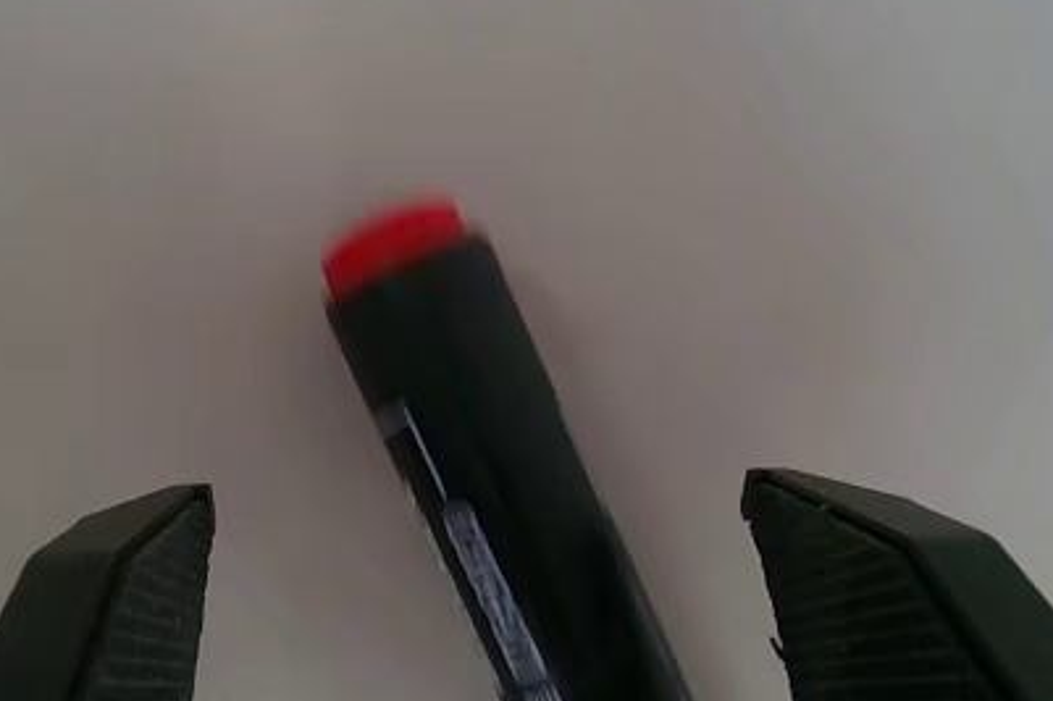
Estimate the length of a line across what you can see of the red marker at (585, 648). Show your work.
Real span ≈ 1.8 cm
Edge pixels: (500, 687), (654, 618)
Span in the image = sqrt((654 - 500)^2 + (687 - 618)^2) = 169 px
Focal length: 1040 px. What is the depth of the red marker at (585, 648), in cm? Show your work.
Distance from the camera = focal length * real span / span in the image = 1040 * 1.8 / 169 = 11.1 cm
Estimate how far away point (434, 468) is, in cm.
11.0
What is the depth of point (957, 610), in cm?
6.8
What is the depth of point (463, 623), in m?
0.12
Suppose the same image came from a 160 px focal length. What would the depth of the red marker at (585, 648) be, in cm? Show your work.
Distance from the camera = focal length * real span / span in the image = 160 * 1.8 / 169 = 1.7 cm
